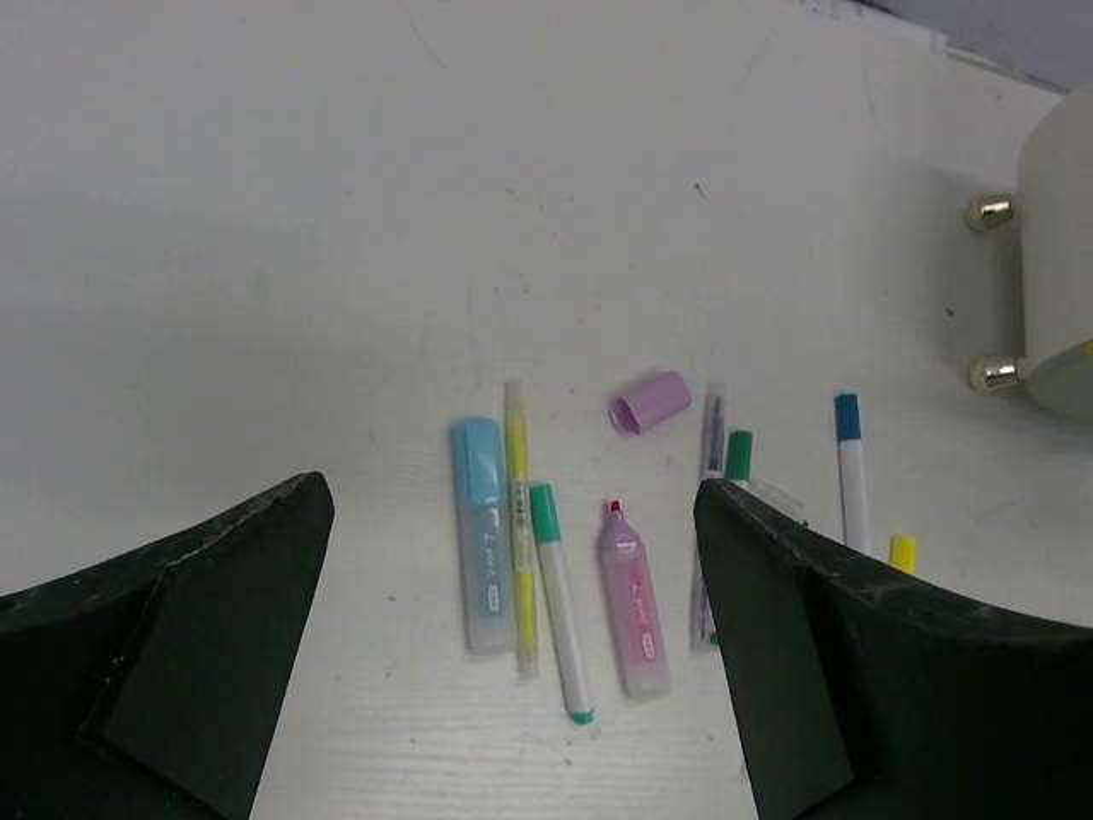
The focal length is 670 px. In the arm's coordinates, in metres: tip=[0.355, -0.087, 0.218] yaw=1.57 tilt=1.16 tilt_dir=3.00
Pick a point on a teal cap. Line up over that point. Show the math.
Teal cap: pixel (543, 516)
Spot straight below the gripper: (402, 545)
Error right in the image: about 0.071 m
Error up in the image: about 0.016 m
Image right, in the arm's axes = (cos(yaw), sin(yaw)) = (cos(1.57), sin(1.57)) = (0.001, 1.000)
Image up, in the arm's axes = (-sin(yaw), cos(yaw)) = (-1.000, 0.001)
Move = error right * image right + error up * image up = 0.071 * (0.001, 1.000) + 0.016 * (-1.000, 0.001) = (-0.016, 0.071) m
Goal = tip + move = (0.355, -0.087) + (-0.016, 0.071) = (0.339, -0.016) m
Length of the move = sqrt((-0.016)^2 + 0.071^2) = 0.073 m
Lined up before the move (within 0.02 m)? 0.073 >= 0.02, so no
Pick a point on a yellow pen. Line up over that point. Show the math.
Yellow pen: pixel (514, 392)
Spot straight below the gripper: (402, 545)
Error right in the image: about 0.056 m
Error up in the image: about 0.083 m
Image right, in the arm's axes = (cos(yaw), sin(yaw)) = (cos(1.57), sin(1.57)) = (0.001, 1.000)
Image up, in the arm's axes = (-sin(yaw), cos(yaw)) = (-1.000, 0.001)
Move = error right * image right + error up * image up = 0.056 * (0.001, 1.000) + 0.083 * (-1.000, 0.001) = (-0.083, 0.056) m
Goal = tip + move = (0.355, -0.087) + (-0.083, 0.056) = (0.272, -0.031) m
Length of the move = sqrt((-0.083)^2 + 0.056^2) = 0.100 m
Lined up before the move (within 0.02 m)? 0.100 >= 0.02, so no
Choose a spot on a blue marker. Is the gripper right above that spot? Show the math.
Blue marker: pixel (475, 436)
Spot straight below the gripper: (402, 545)
Error right in the image: about 0.033 m
Error up in the image: about 0.055 m
Image right, in the arm's axes = (cos(yaw), sin(yaw)) = (cos(1.57), sin(1.57)) = (0.001, 1.000)
Image up, in the arm's axes = (-sin(yaw), cos(yaw)) = (-1.000, 0.001)
Move = error right * image right + error up * image up = 0.033 * (0.001, 1.000) + 0.055 * (-1.000, 0.001) = (-0.055, 0.033) m
Goal = tip + move = (0.355, -0.087) + (-0.055, 0.033) = (0.300, -0.054) m
Length of the move = sqrt((-0.055)^2 + 0.033^2) = 0.064 m
Lined up (within 0.02 m)? 0.064 >= 0.02, so no
